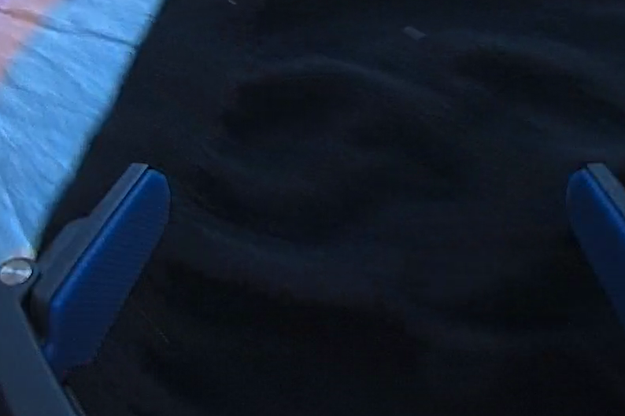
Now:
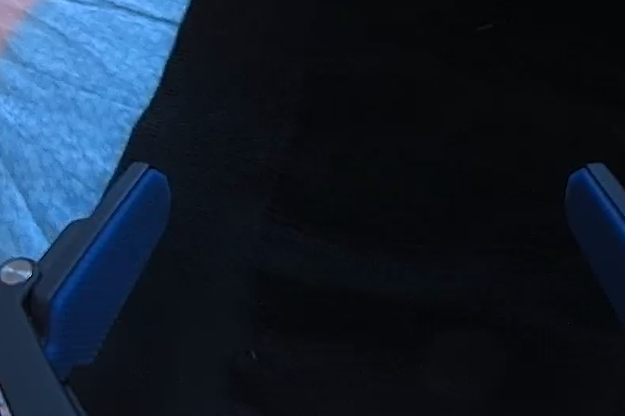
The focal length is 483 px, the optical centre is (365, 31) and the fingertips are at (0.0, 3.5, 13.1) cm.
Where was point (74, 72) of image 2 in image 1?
[55, 92]
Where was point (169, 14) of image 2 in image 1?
[134, 38]
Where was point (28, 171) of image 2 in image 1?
[15, 175]
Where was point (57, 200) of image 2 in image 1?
[35, 200]
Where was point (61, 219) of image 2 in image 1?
[37, 216]
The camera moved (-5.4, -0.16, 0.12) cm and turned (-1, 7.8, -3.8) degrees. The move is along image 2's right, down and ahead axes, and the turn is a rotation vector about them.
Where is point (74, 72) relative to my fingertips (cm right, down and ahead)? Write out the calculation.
Same point in image 1: (55, 92)
Lens distortion: too large to triangulate
Depth ≈ 17.1 cm
Right of the camera ≈ -11.9 cm
Down from the camera ≈ 1.7 cm
From the fingertips = (right, down, depth) − fingertips = (-11.9, 1.7, 17.1) − (0.0, 3.5, 13.1) = (-11.9, -1.8, 4.0) cm
Between the fingers? no
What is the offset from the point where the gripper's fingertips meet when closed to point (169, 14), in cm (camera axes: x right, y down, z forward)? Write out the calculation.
Same point in image 1: (134, 38)
Lens distortion: too large to triangulate
Depth ≈ 19.6 cm
Right of the camera ≈ -8.4 cm
Down from the camera ≈ -0.7 cm
From the fingertips = (right, down, depth) − fingertips = (-8.4, -0.7, 19.6) − (0.0, 3.5, 13.1) = (-8.4, -4.2, 6.5) cm
Between the fingers? no
